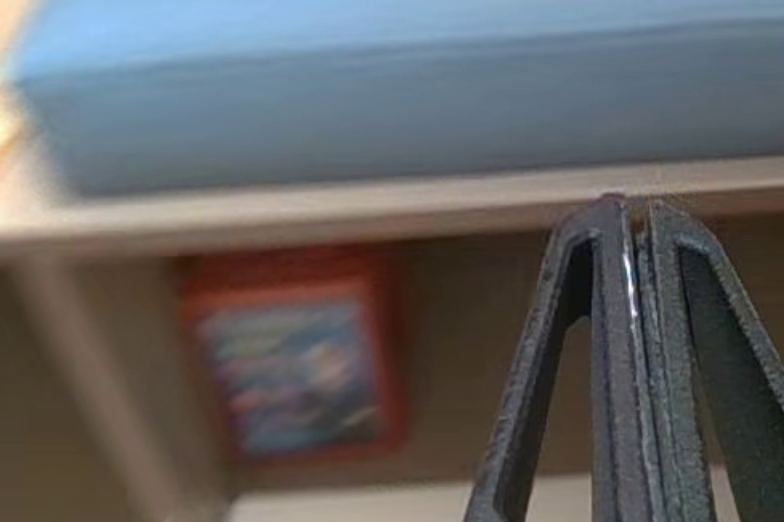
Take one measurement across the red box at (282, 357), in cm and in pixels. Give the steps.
Actual span ≈ 14.0 cm
Edges: (203, 365), (394, 347)
Span in the image = √((394 - 203)² + (365 - 347)²) = 192 px
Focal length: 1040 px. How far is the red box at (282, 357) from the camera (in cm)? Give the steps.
Depth = focal length · actual span / span in the image = 1040 · 14.0 / 192 = 75.8 cm
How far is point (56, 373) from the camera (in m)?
0.911
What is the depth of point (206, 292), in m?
0.725
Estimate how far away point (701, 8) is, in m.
0.505
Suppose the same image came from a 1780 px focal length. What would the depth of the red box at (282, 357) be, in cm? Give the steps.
Depth = focal length · actual span / span in the image = 1780 · 14.0 / 192 = 129.8 cm
